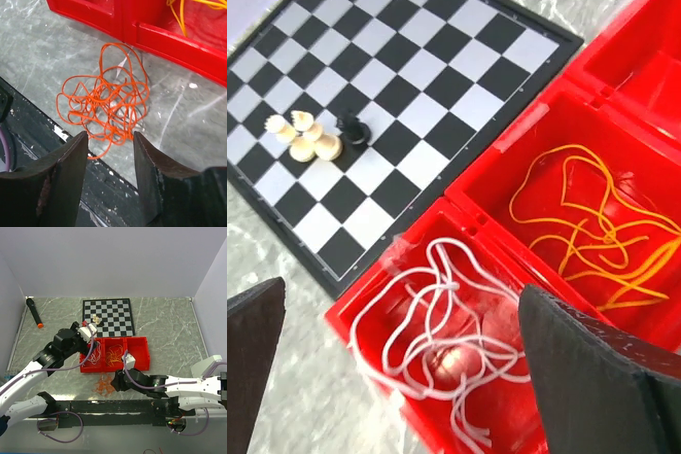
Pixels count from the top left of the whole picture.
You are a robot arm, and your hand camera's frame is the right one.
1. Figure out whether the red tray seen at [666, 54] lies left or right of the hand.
Right
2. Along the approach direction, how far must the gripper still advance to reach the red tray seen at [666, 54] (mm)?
Around 262 millimeters
